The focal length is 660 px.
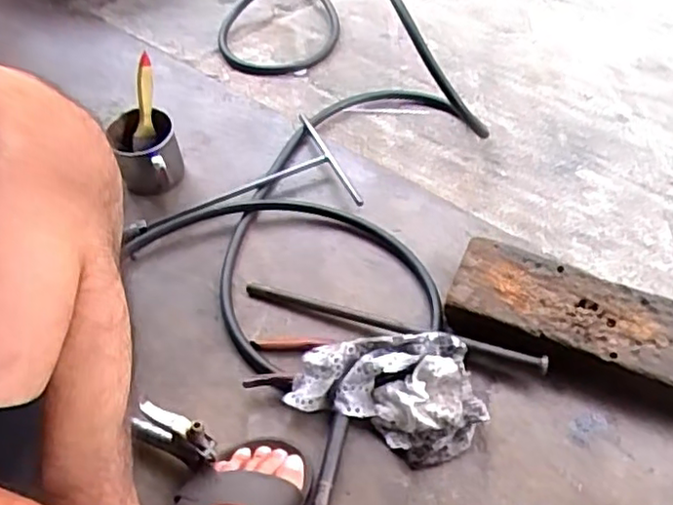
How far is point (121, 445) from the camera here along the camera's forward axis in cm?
39.6

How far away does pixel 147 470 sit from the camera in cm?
64.1

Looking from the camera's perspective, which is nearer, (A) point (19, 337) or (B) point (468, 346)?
(A) point (19, 337)

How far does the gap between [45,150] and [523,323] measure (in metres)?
0.51

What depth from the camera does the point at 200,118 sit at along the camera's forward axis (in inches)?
36.66

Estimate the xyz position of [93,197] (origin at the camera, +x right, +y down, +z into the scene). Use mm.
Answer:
(-129, -29, 349)

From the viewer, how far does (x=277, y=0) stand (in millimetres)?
1195

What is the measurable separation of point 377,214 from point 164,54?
0.47 meters

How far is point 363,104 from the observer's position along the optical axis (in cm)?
97.3

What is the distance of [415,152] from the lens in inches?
36.06

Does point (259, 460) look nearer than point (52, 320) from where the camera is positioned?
No

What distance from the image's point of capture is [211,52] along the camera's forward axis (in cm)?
103.8

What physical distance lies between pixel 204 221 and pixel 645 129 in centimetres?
69.1

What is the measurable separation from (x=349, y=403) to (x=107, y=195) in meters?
0.37

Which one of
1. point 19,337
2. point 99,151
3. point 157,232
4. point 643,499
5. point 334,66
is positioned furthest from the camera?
point 334,66

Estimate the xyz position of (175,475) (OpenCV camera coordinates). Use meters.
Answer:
(-0.157, 0.216, 0.637)

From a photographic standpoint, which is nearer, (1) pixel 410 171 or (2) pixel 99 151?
(2) pixel 99 151

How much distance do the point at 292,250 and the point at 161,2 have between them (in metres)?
0.64

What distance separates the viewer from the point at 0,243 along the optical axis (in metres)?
0.30

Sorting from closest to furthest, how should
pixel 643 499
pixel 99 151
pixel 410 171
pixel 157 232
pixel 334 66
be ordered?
1. pixel 99 151
2. pixel 643 499
3. pixel 157 232
4. pixel 410 171
5. pixel 334 66

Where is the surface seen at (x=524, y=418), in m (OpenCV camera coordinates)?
(0.189, 0.167, 0.661)

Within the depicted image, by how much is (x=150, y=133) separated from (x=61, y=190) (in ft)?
1.81

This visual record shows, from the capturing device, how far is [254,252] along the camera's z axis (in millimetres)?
810
